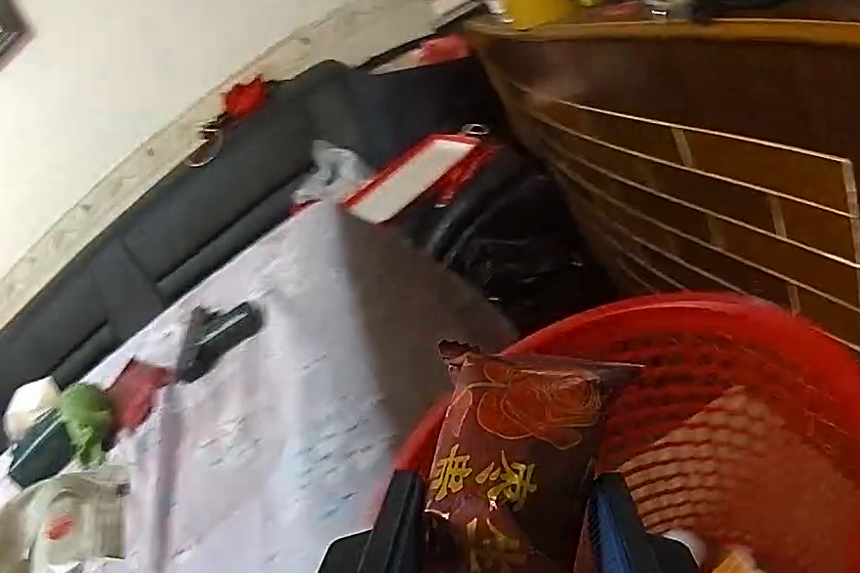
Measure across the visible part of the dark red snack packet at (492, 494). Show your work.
Real size ≈ 3.1 cm
Endpoints: (427, 487), (586, 506)
Apparent size = sqrt((586 - 427)^2 + (506 - 487)^2) = 160 px
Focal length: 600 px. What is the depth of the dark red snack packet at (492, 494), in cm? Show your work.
Distance = focal length * real size / apparent size = 600 * 3.1 / 160 = 11.6 cm
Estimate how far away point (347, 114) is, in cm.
148.0
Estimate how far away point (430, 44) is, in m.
1.324
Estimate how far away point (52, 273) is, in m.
1.627
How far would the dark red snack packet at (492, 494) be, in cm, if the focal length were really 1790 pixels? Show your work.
Distance = focal length * real size / apparent size = 1790 * 3.1 / 160 = 34.7 cm
